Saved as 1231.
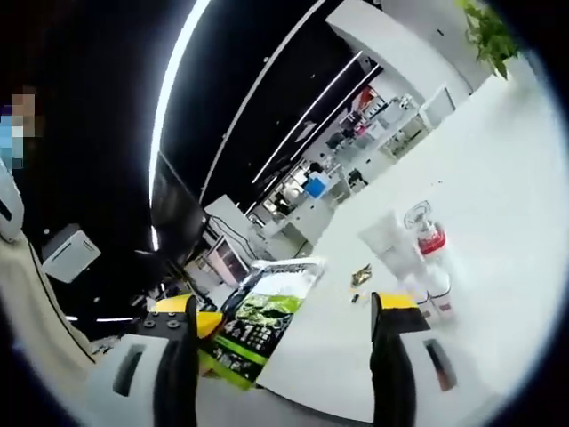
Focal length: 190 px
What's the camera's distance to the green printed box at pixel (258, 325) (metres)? 0.14 meters
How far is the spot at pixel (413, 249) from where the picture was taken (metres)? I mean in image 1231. 0.19 meters
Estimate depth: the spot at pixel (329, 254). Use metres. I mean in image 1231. 0.76 meters
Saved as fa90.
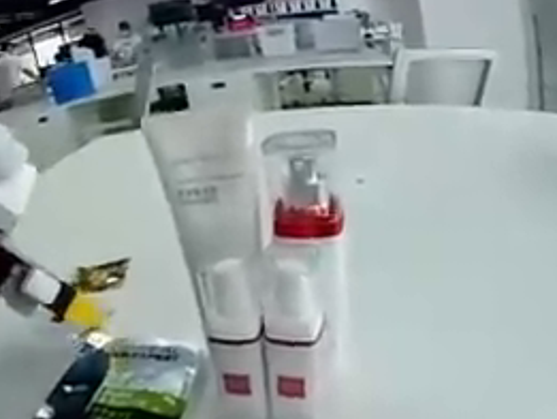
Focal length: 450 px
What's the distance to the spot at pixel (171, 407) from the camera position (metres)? 0.28 meters
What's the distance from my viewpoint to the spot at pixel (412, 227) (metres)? 0.51 meters
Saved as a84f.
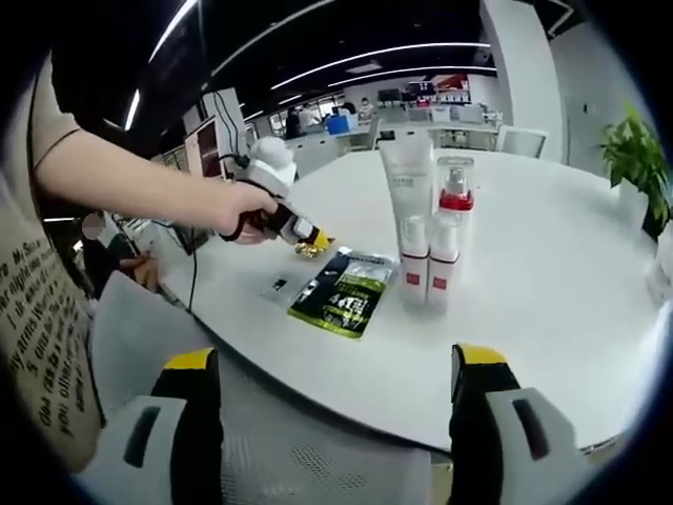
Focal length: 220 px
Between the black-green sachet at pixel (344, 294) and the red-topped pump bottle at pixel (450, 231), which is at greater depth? the black-green sachet
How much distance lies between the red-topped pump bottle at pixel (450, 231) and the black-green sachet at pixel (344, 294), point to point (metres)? 0.17 meters
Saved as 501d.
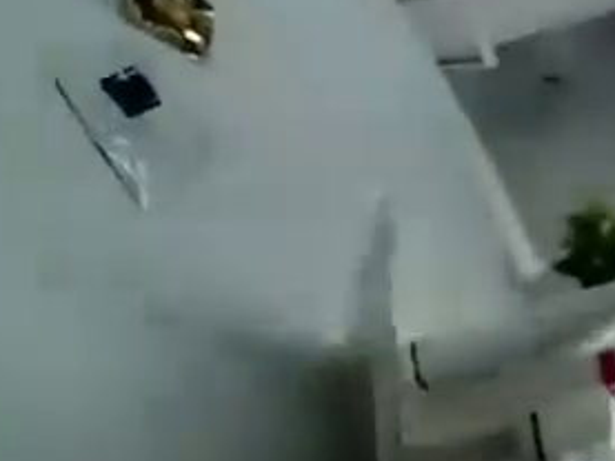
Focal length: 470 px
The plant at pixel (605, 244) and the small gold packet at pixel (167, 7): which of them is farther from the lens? the plant
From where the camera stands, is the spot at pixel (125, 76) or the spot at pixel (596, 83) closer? the spot at pixel (125, 76)
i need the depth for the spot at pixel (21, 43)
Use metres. 0.14 meters
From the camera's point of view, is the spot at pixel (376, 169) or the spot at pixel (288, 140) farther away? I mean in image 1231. the spot at pixel (288, 140)
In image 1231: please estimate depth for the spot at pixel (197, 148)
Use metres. 2.85 meters
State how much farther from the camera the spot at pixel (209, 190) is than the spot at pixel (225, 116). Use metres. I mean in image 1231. 1.82 meters
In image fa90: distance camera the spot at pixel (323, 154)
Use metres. 0.23 meters
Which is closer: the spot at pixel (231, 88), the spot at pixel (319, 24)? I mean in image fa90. the spot at pixel (231, 88)
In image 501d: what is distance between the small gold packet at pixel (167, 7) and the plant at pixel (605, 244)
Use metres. 0.95 meters
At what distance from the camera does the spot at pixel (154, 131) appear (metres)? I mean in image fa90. 0.24 meters
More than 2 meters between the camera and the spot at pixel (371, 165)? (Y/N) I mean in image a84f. N
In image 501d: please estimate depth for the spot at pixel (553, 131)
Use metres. 2.73 meters
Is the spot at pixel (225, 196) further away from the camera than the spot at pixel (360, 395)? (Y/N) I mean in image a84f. Y
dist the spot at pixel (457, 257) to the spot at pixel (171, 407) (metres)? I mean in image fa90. 0.32 meters
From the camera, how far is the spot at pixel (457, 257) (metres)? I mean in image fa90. 0.44 meters
